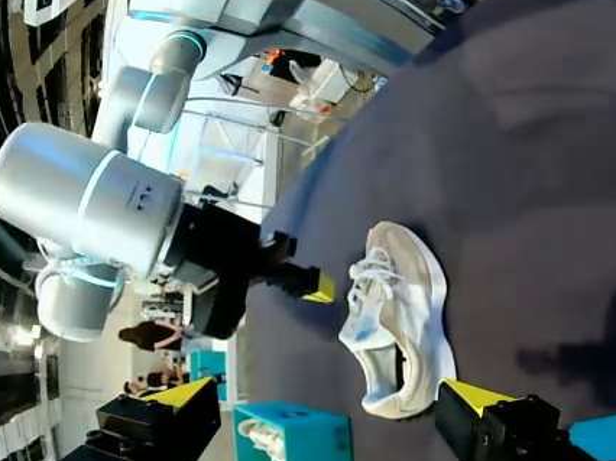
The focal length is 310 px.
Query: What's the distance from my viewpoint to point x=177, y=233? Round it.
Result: 25 cm
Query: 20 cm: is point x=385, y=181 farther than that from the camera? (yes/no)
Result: yes
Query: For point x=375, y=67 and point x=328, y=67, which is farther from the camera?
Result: point x=328, y=67
